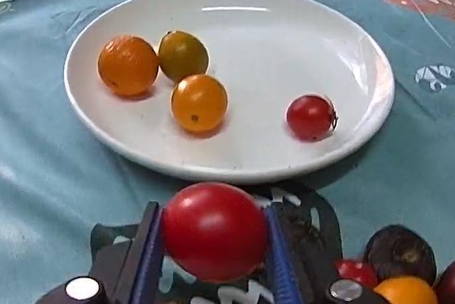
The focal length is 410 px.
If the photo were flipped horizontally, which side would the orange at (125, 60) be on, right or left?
right
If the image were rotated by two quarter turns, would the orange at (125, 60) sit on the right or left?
right
